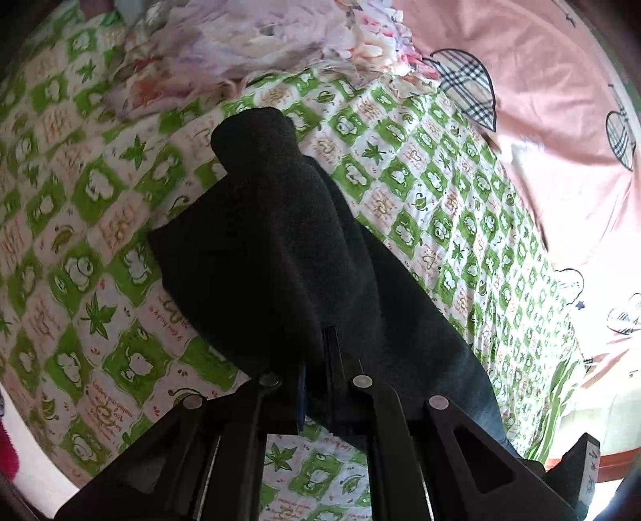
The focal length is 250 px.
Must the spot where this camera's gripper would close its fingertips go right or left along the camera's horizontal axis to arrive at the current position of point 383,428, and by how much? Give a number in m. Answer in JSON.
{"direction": "right", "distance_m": 0.018}

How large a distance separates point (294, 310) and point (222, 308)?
5.9 centimetres

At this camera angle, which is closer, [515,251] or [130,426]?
[130,426]

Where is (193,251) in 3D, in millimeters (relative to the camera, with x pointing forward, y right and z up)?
(137, -74, 11)

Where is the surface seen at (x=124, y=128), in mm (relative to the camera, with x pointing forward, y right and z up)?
(121, -143, 107)

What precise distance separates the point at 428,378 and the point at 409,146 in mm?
262

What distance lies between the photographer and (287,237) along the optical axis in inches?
4.46

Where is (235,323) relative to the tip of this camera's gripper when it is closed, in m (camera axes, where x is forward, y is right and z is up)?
(0.006, -0.046, 0.003)

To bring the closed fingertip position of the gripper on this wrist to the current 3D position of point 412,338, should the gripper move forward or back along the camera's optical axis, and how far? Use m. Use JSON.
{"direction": "forward", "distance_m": 0.051}

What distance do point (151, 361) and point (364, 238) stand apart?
18.0 centimetres

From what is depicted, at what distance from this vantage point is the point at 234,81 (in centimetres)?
16.6

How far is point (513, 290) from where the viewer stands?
0.34 m

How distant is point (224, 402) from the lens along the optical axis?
6.7 cm

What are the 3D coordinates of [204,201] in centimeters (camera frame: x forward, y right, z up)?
(14.7, -7.3, 4.5)

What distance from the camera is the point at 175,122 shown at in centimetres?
15.4

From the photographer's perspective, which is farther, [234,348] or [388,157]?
[388,157]

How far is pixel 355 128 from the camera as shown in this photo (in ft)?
0.77

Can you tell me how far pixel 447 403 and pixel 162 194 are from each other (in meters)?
0.19

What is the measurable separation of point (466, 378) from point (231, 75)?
384 mm

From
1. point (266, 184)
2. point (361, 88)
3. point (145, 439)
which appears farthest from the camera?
point (361, 88)

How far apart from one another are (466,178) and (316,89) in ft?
0.81

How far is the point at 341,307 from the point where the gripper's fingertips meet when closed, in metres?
0.02

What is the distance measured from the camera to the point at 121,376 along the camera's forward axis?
0.372ft

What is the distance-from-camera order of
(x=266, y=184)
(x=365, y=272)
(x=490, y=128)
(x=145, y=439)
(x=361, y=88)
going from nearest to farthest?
1. (x=145, y=439)
2. (x=266, y=184)
3. (x=365, y=272)
4. (x=361, y=88)
5. (x=490, y=128)

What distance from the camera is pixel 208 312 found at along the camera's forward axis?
138 mm

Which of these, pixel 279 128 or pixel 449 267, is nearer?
pixel 279 128

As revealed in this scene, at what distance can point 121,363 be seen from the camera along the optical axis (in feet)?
0.38
